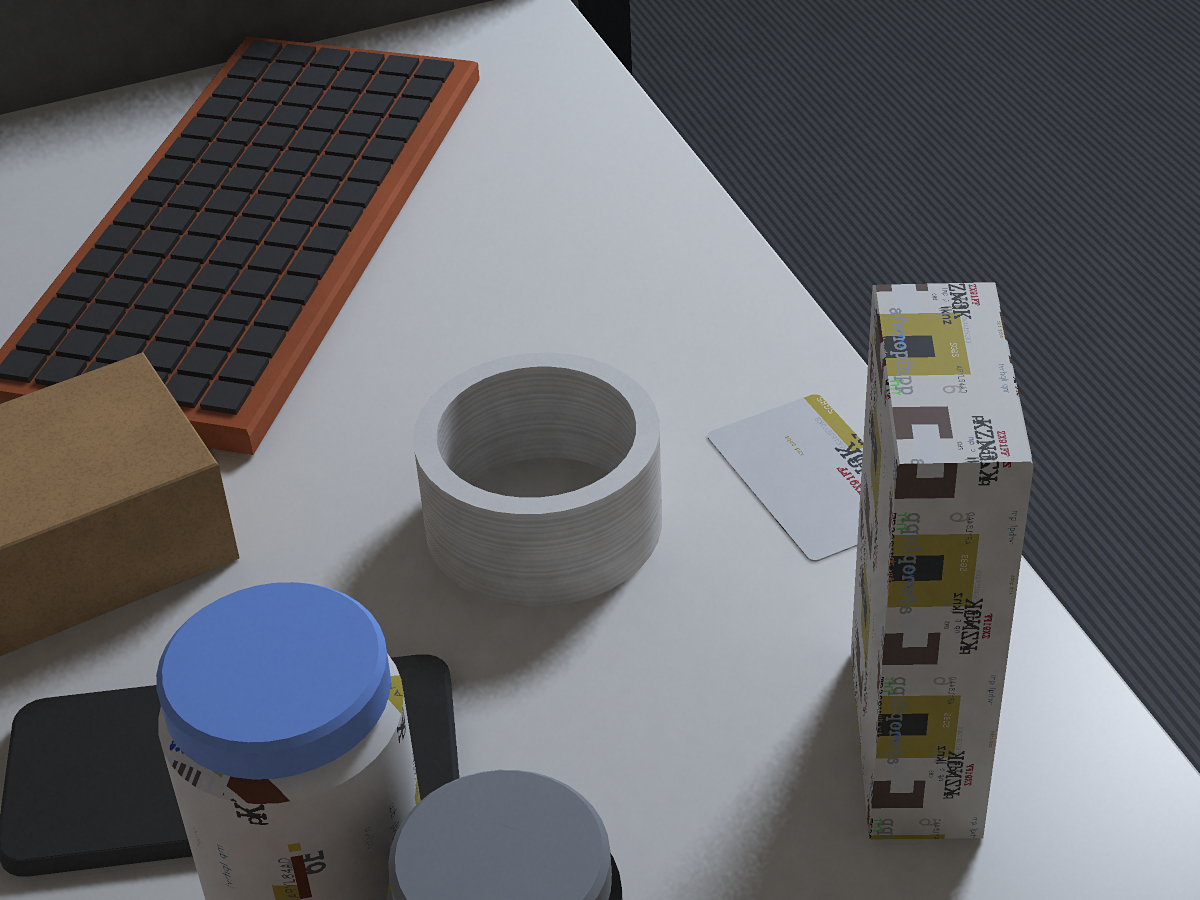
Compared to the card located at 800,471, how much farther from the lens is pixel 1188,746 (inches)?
36.2
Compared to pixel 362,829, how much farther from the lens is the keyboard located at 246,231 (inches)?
14.1
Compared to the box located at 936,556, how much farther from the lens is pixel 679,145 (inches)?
16.1
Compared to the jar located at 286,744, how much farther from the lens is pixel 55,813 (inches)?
5.8
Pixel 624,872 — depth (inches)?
26.2
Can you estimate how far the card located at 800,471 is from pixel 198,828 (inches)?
12.8
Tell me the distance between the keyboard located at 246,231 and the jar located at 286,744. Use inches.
17.1
